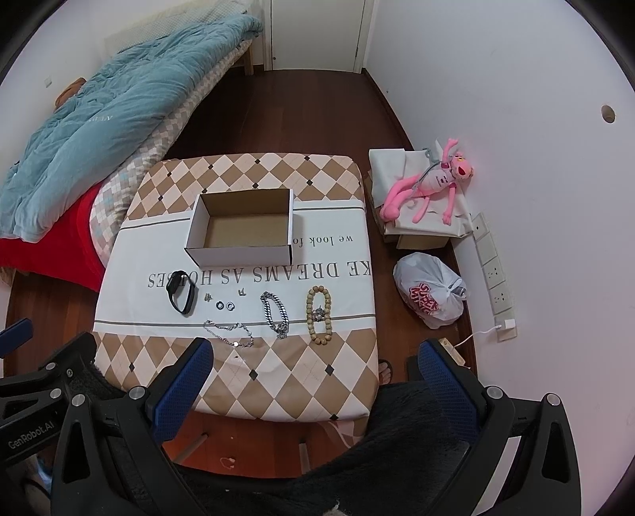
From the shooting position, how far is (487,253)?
692 mm

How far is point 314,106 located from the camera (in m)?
1.449

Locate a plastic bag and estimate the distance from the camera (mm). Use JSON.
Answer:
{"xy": [431, 292], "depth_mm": 719}

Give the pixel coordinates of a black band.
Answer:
(183, 297)

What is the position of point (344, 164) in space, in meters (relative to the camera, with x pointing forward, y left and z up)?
(0.556, -0.071, 0.256)

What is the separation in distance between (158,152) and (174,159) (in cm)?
12.6

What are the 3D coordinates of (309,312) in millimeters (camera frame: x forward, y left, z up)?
(400, 10, -69)

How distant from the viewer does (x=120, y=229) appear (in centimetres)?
44.7

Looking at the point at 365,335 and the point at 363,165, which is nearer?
the point at 365,335

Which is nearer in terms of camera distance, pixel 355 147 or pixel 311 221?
pixel 311 221

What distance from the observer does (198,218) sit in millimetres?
411

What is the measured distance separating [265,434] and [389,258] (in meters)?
0.807

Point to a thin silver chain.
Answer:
(229,334)

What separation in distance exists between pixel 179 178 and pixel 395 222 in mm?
667

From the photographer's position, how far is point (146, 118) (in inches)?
19.65

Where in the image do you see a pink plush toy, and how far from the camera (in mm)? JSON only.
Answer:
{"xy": [433, 187], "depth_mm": 817}

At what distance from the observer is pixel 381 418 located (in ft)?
1.127

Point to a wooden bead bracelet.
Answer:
[318,314]

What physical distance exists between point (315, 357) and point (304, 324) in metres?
0.057

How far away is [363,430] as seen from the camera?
1.183ft

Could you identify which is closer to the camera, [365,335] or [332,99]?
[365,335]

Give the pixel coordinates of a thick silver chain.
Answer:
[275, 314]

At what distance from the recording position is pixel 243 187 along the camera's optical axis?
20.00 inches
